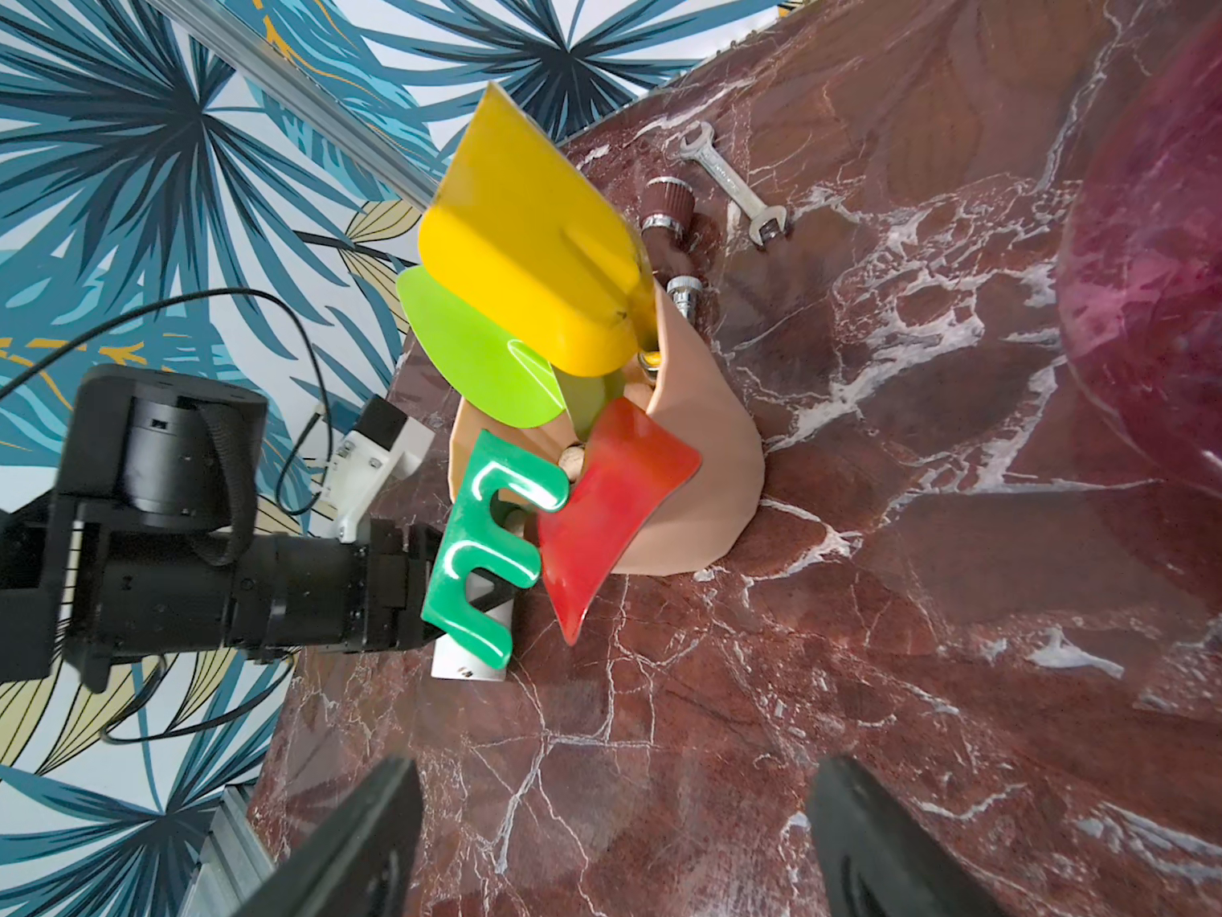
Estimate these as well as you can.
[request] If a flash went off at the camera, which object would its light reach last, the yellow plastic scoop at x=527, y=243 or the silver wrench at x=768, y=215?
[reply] The silver wrench
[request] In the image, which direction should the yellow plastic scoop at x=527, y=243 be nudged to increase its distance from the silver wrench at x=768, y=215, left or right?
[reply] Left
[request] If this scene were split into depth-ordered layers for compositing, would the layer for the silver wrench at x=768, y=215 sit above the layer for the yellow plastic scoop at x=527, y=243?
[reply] No
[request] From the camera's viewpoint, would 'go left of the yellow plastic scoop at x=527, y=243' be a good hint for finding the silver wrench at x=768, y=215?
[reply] No
